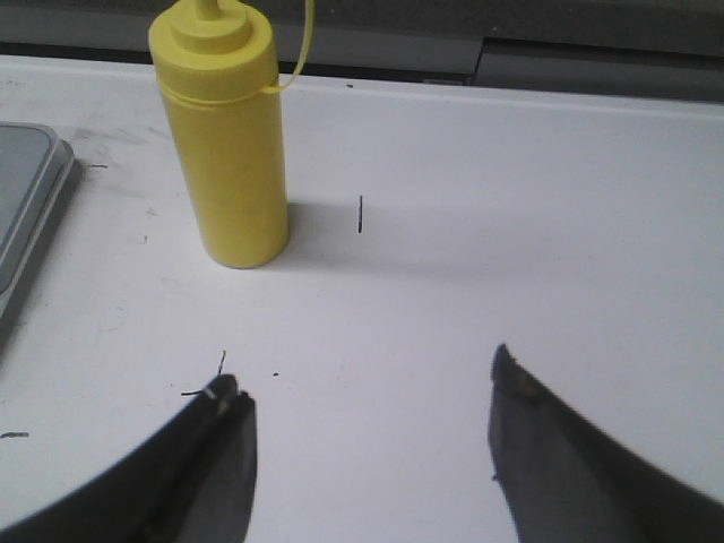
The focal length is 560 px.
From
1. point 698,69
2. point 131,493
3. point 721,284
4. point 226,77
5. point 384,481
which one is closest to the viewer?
point 131,493

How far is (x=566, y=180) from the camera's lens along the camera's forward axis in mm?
466

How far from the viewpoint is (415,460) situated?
12.65 inches

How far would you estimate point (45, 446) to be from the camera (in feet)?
1.027

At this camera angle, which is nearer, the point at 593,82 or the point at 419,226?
the point at 419,226

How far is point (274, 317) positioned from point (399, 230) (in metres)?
0.119

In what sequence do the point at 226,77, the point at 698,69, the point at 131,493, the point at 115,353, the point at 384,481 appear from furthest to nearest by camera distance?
the point at 698,69
the point at 115,353
the point at 384,481
the point at 226,77
the point at 131,493

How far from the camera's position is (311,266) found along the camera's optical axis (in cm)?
39.8

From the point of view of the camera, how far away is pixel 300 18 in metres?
0.479

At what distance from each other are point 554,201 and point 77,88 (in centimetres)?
41.7

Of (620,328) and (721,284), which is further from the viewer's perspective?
(721,284)

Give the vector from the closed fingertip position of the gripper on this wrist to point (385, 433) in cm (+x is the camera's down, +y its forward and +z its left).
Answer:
(7.2, 21.3, -1.3)

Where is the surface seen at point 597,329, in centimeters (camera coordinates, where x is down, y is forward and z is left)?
(4.9, 38.2, -16.3)

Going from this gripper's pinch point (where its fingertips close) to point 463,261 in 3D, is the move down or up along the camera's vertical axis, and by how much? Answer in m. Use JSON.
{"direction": "up", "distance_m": 0.029}

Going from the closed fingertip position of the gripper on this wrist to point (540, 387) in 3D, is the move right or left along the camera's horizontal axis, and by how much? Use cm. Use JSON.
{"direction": "right", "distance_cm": 2.9}

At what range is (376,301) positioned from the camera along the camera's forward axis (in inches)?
15.13

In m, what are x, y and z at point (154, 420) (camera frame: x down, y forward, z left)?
(0.094, 0.326, 0.119)

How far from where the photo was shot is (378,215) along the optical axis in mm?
431

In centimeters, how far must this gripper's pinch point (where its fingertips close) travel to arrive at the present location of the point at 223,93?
20.2

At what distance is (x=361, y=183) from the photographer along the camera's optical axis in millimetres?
449

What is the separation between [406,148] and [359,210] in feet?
0.272

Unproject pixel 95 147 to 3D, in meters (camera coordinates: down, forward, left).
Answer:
(-0.089, 0.450, 0.211)

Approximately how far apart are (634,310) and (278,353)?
0.247 meters

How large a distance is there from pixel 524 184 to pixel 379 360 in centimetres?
20.3

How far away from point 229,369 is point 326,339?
0.209 ft

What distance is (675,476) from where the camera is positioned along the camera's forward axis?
1.067 feet

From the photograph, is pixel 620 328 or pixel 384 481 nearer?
pixel 384 481
